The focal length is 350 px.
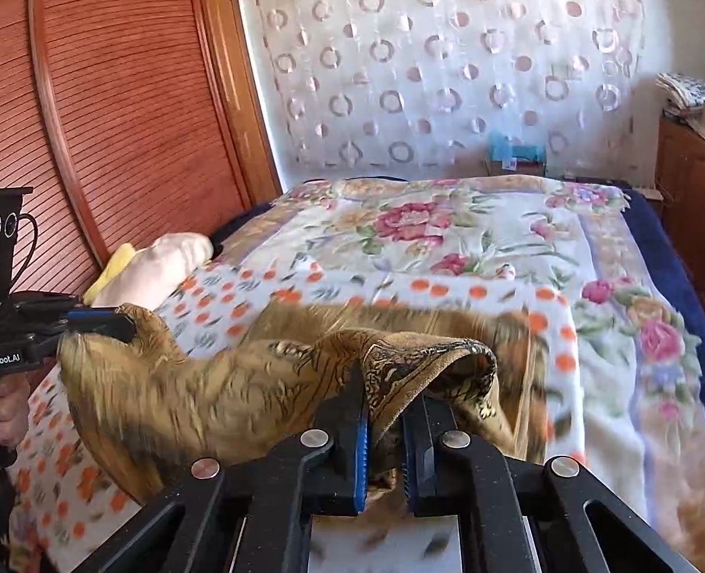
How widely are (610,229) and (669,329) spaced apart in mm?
427

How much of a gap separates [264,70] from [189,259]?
1969mm

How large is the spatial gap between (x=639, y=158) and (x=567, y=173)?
1.465 feet

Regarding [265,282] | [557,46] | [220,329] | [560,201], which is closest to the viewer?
[220,329]

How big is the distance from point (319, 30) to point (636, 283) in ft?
6.618

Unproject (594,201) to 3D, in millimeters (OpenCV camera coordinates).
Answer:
(794, -281, 949)

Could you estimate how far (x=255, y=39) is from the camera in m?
1.821

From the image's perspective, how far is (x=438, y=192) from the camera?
1216 millimetres

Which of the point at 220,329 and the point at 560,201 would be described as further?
the point at 560,201

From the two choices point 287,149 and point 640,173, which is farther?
point 287,149

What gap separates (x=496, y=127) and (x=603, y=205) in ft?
3.074

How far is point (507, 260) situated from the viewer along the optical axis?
801mm

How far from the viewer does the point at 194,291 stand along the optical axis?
0.465 meters

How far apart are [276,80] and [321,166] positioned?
663 mm

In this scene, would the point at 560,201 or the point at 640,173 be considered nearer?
the point at 560,201

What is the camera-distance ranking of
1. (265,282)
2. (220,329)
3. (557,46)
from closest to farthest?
(220,329) → (265,282) → (557,46)

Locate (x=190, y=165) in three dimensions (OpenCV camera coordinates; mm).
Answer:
(-598, -434, 1140)

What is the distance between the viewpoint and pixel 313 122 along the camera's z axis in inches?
80.86

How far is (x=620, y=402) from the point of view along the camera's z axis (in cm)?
42.5

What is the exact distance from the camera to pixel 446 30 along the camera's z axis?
1441mm

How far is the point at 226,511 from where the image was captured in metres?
0.060

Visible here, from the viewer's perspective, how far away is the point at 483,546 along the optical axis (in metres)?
0.044

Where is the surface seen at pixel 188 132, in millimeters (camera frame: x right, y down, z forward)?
(-606, -548, 1097)
